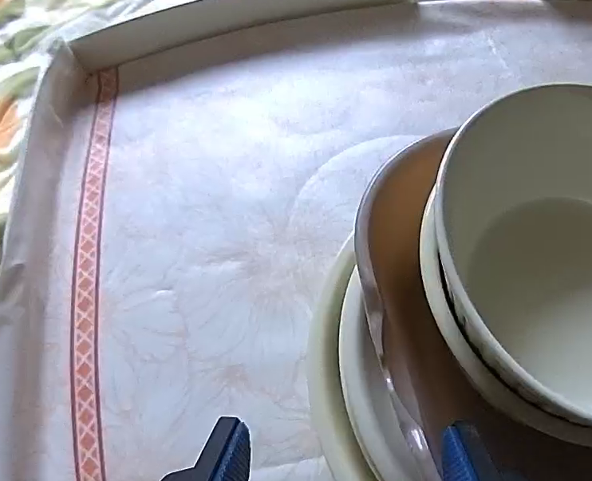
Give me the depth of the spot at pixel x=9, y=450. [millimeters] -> roughly 187 millimeters
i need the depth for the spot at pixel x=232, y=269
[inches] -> roughly 9.4 inches
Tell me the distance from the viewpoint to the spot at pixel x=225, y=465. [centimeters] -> roughly 9.3 centimeters
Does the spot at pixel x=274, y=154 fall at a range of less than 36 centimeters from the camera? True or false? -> true
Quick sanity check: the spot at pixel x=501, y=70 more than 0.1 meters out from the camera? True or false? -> true
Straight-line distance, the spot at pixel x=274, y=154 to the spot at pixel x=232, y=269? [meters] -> roughly 0.073 meters
